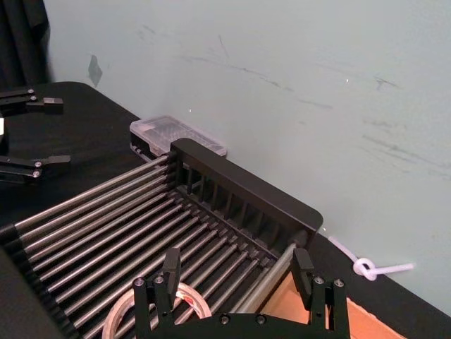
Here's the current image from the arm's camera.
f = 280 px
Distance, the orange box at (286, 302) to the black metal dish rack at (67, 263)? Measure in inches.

Approx. 9.3 inches

